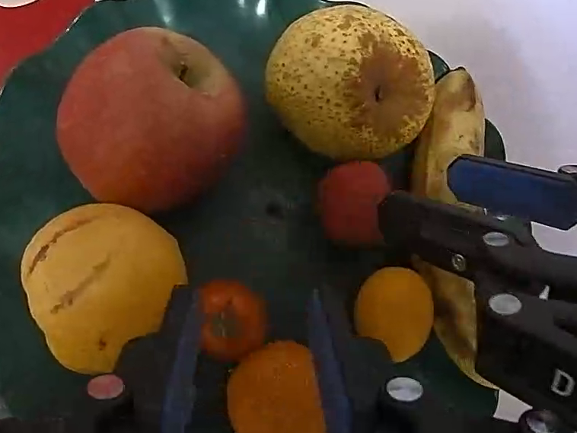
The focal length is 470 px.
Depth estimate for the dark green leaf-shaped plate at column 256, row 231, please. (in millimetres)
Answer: 184
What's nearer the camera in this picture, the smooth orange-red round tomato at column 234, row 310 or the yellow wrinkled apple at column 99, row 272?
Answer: yellow wrinkled apple
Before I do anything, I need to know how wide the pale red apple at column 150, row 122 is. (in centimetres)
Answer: 6.3
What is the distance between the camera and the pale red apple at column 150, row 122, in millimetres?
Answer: 139
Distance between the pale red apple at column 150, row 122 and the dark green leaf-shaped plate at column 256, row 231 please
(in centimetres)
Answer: 6.8
